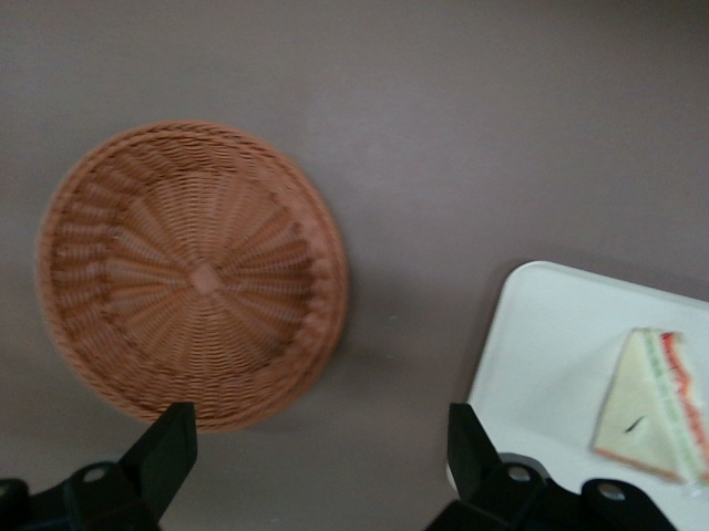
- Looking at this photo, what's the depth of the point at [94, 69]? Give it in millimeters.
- Approximately 426 mm.
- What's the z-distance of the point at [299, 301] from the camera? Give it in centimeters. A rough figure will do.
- I'd estimate 44 cm.
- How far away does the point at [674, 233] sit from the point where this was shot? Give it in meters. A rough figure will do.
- About 0.43 m.
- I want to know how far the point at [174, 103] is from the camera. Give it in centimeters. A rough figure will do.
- Its depth is about 43 cm.
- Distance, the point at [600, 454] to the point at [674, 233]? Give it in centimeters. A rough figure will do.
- That's roughly 24 cm.
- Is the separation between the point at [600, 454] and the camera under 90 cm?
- yes
